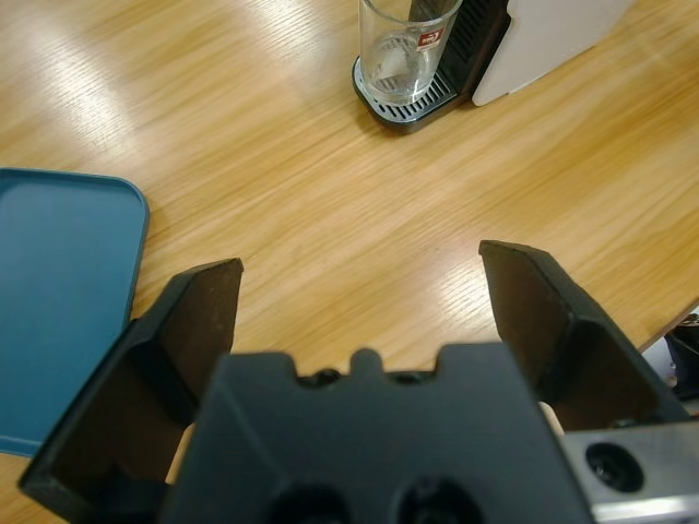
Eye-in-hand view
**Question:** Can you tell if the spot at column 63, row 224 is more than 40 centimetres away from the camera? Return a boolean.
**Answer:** False

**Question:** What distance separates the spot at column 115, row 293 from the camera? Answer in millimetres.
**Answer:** 280 millimetres.

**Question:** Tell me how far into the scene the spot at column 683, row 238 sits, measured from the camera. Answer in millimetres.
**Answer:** 311 millimetres.

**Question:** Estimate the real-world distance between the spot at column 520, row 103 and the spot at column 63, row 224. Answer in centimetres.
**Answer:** 44.7 centimetres.

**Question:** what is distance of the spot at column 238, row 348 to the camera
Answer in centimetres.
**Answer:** 27.9 centimetres.

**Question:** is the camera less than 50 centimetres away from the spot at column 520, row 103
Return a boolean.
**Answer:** True

